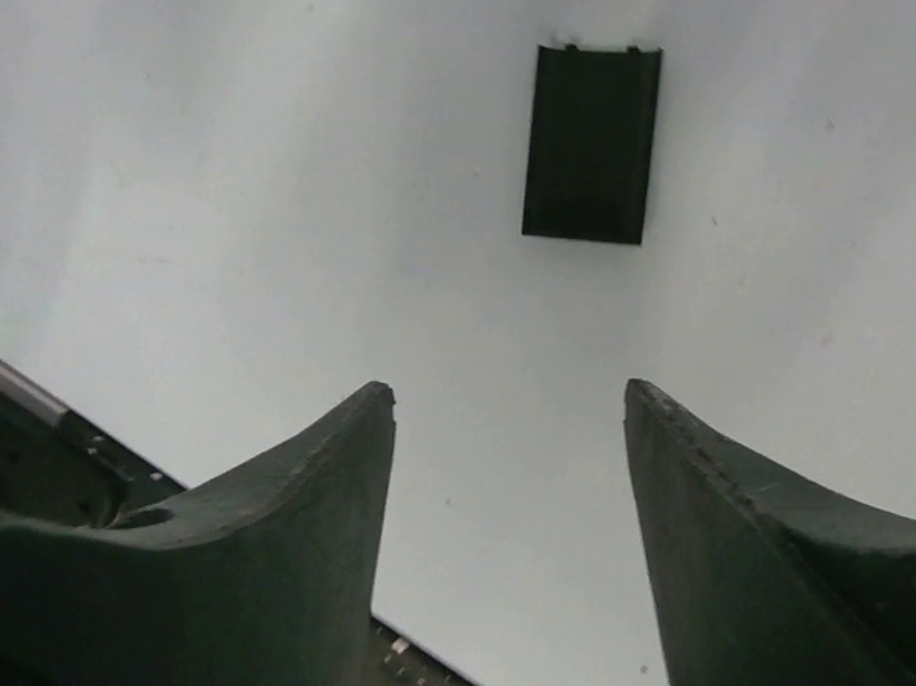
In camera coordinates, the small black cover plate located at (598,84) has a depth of 0.212 meters.
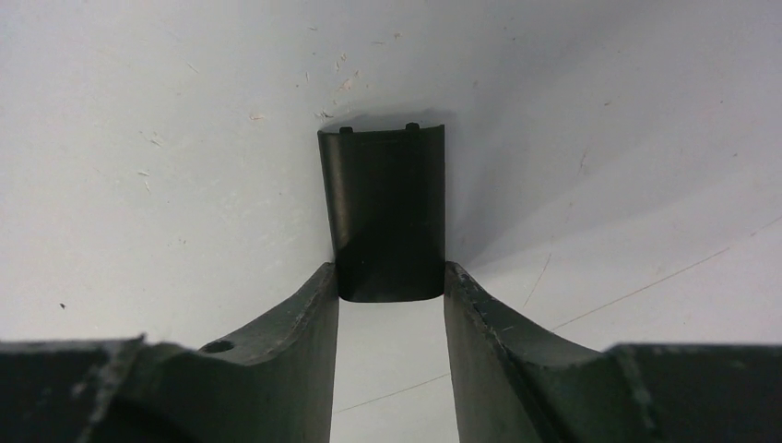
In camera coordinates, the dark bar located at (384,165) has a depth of 0.122 meters.
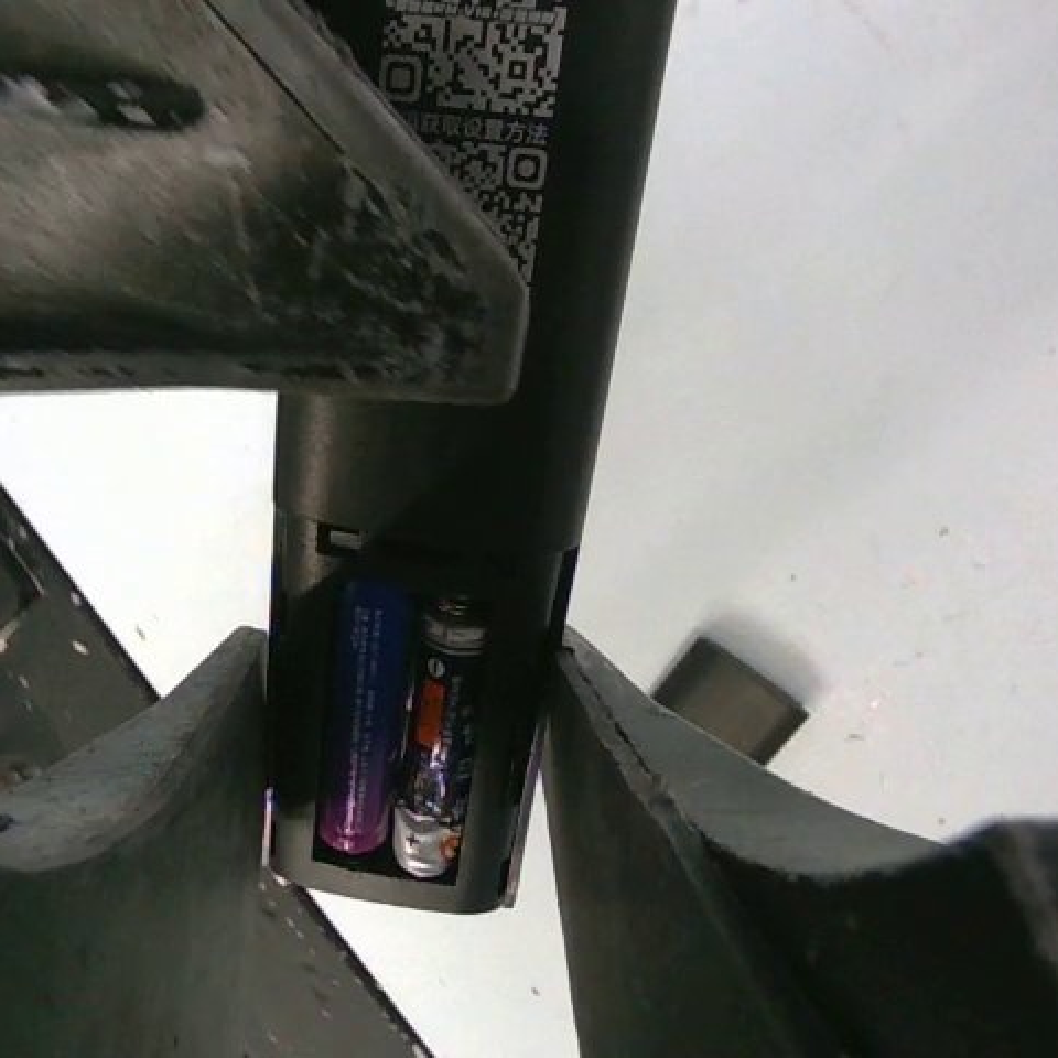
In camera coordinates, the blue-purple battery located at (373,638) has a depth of 0.121 meters.
